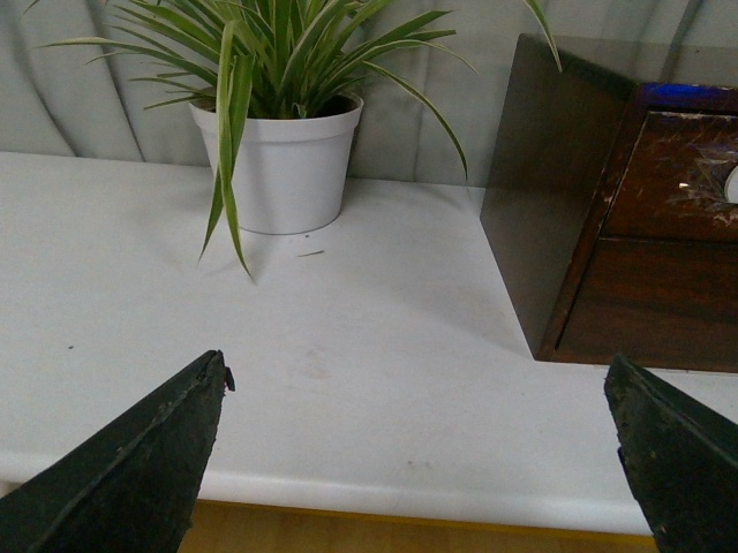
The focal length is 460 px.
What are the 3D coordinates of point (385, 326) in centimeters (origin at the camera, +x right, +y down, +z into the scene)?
(1.4, 3.6, 38.8)

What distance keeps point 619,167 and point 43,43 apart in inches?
26.51

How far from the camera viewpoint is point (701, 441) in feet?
0.24

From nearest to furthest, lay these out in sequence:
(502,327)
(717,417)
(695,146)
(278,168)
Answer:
1. (717,417)
2. (695,146)
3. (502,327)
4. (278,168)

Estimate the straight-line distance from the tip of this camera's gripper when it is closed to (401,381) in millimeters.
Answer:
240

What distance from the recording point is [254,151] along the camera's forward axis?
431 millimetres

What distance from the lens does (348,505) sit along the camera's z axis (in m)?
0.26

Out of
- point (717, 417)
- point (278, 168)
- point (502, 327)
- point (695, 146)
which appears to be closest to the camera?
point (717, 417)

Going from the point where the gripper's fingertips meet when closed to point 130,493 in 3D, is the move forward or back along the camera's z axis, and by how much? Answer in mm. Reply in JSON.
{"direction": "back", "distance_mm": 35}

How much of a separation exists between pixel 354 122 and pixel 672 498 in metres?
0.46

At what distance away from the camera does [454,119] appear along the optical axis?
59.0 centimetres

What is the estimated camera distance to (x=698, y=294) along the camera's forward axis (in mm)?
318

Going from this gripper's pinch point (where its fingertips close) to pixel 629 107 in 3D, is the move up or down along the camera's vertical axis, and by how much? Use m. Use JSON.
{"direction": "up", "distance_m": 0.116}

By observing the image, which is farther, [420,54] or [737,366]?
[420,54]

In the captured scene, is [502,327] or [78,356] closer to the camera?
[78,356]

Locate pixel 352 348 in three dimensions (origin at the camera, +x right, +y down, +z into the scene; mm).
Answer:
(-13, 51, 364)

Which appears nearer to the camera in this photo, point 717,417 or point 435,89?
point 717,417

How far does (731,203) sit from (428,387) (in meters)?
0.23

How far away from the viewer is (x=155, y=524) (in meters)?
0.07

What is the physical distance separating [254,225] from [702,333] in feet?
1.37

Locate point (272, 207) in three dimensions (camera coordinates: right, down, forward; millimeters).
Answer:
(-100, -79, 481)

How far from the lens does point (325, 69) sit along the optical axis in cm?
45.2

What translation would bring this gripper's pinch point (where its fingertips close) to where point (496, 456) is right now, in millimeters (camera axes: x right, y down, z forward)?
(69, 90, 184)

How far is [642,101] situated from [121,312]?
0.40 metres

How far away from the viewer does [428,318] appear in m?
0.40

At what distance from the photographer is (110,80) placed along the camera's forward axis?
594mm

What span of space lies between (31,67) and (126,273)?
14.77 inches
